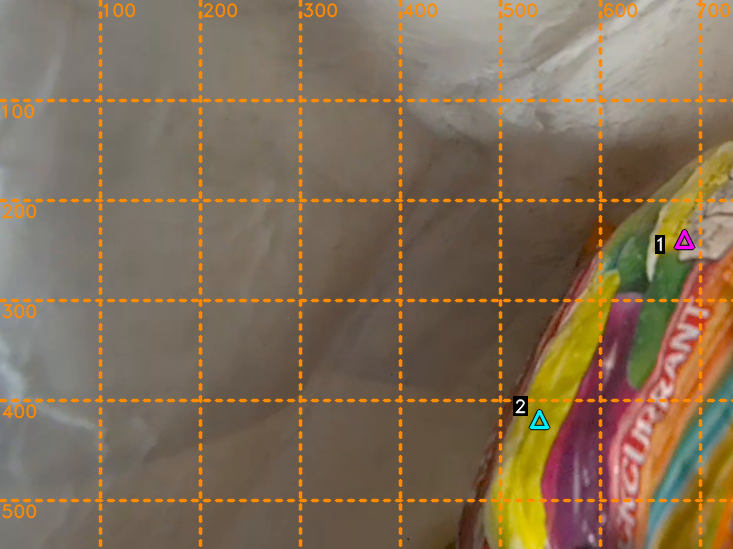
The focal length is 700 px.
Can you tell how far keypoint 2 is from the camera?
11.2 cm
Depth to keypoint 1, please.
9.5 cm
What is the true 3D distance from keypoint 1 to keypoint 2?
3.6 cm
